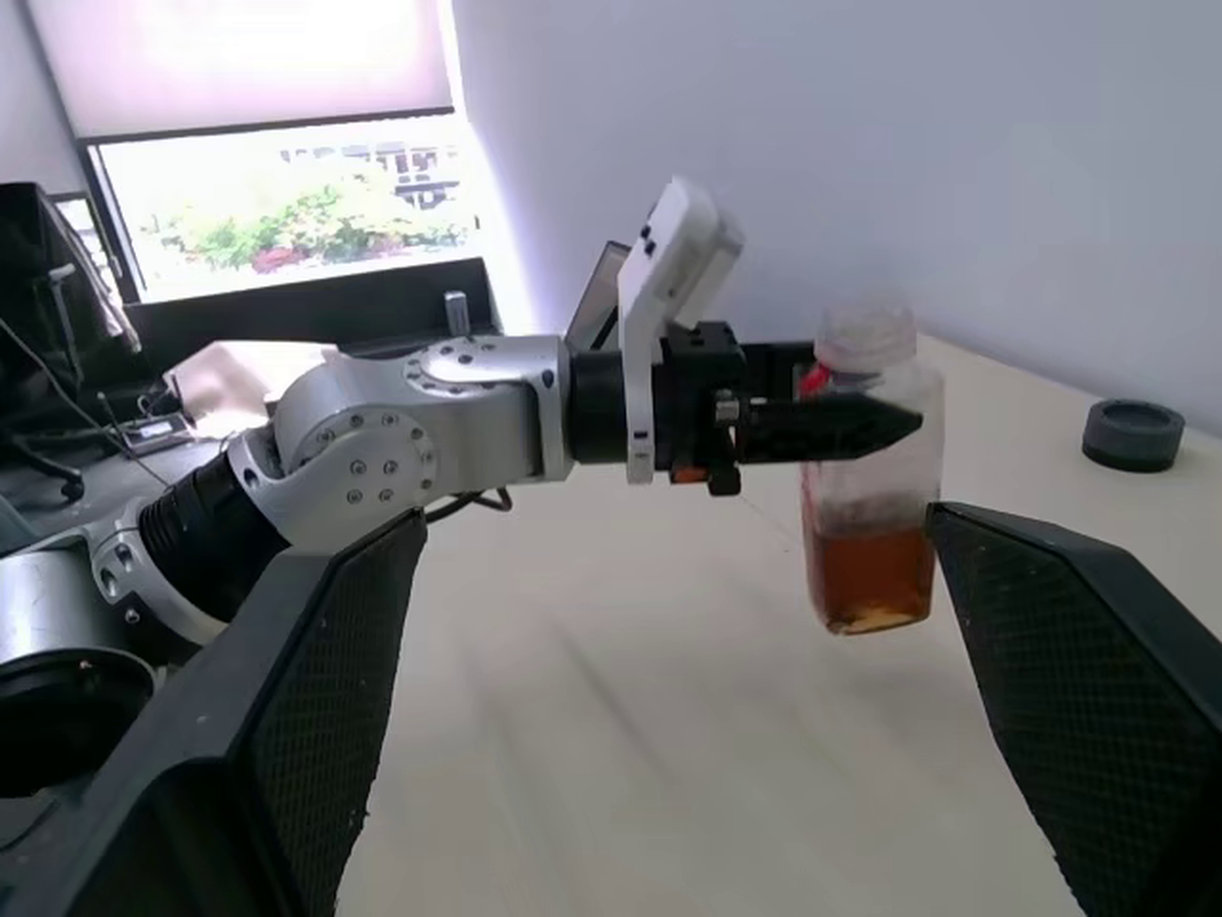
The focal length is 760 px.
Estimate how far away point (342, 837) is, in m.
0.073
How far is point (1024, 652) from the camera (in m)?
0.081
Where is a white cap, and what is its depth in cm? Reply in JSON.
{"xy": [842, 352], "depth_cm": 29.9}
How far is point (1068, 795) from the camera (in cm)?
7.3
